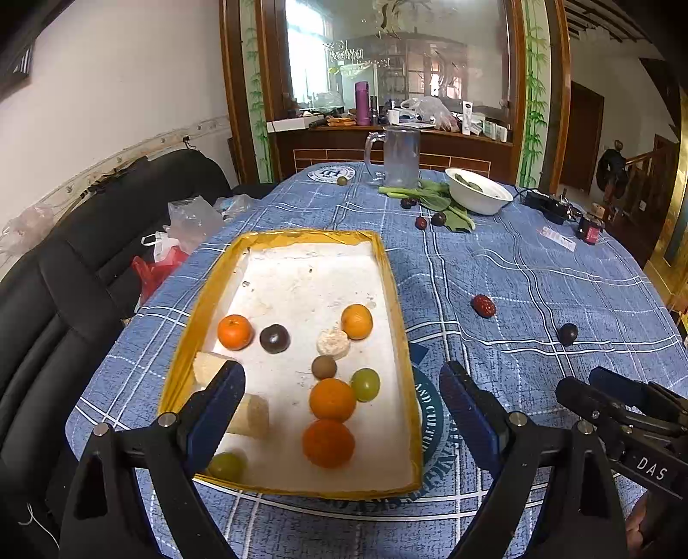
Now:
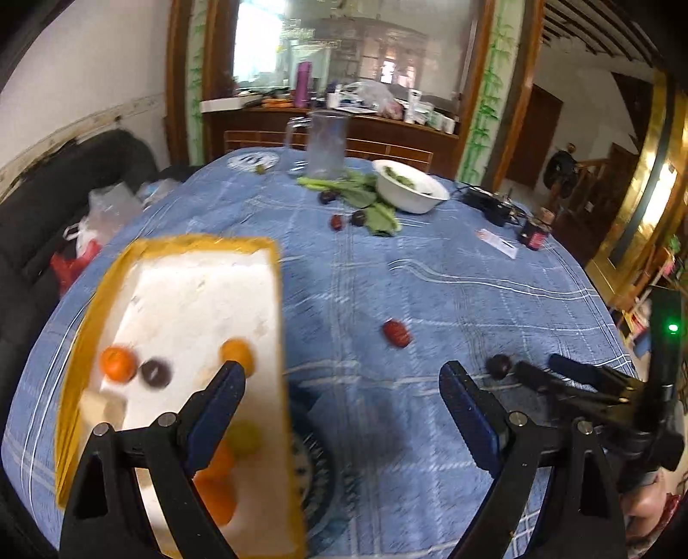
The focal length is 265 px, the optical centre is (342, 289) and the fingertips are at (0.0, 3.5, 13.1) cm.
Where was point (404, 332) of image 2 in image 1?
[490, 304]
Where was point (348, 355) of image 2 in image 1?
[449, 317]
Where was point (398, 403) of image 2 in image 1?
[491, 357]
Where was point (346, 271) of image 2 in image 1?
[436, 259]
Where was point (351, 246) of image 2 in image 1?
[436, 241]
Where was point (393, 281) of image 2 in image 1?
[476, 266]
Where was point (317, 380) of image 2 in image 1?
[426, 337]
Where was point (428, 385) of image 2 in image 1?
[513, 346]
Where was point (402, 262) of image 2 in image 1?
[481, 251]
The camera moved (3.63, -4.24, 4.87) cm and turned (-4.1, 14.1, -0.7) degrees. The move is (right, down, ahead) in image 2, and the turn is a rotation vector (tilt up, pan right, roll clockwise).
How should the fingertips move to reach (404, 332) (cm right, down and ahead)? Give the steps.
Same point in image 1: (490, 304)
Lens distortion: large, but it has little effect on this depth
Corrected for the turn = (490, 304) rotated by (4.1, -14.1, 0.7) degrees = (413, 286)
Parallax in y = 286 − 332 = -46 px
Pixels from centre = 286 − 289 = -3 px
Depth = (focal length × move down − pixels from centre × move ahead) ÷ parallax = (265 × (-4.24) − (-3) × 4.87) ÷ (-46) = (-1123.6 − (-14.61)) ÷ (-46) = -1108.99 ÷ (-46) = 24.1 cm
Right of the camera ≈ 5.8 cm
Down from the camera ≈ 4.0 cm
Offset = (right, down, depth) − fingertips = (5.8, 4.0, 24.1) − (0.0, 3.5, 13.1) = (5.8, 0.5, 11.0) cm
Is that point where the fingertips would close? no
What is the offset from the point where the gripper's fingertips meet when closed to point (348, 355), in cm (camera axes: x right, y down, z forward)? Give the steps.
Same point in image 1: (449, 317)
Lens distortion: small
Corrected for the turn = (449, 317) rotated by (4.1, -14.1, 0.7) degrees = (378, 298)
Parallax in y = 298 − 355 = -57 px
Pixels from centre = 298 − 289 = 9 px
Depth = (focal length × move down − pixels from centre × move ahead) ÷ parallax = (265 × (-4.24) − 9 × 4.87) ÷ (-57) = (-1123.6 − 43.83) ÷ (-57) = -1167.43 ÷ (-57) = 20.5 cm
Right of the camera = (x − centre x) × depth ÷ focal length = (348 − 342) × 20.5 ÷ 265 = 0.5 cm
Down from the camera = (y − centre y) × depth ÷ focal length = (355 − 289) × 20.5 ÷ 265 = 5.1 cm
Offset = (right, down, depth) − fingertips = (0.5, 5.1, 20.5) − (0.0, 3.5, 13.1) = (0.5, 1.6, 7.4) cm
Is that point where the fingertips would close? no
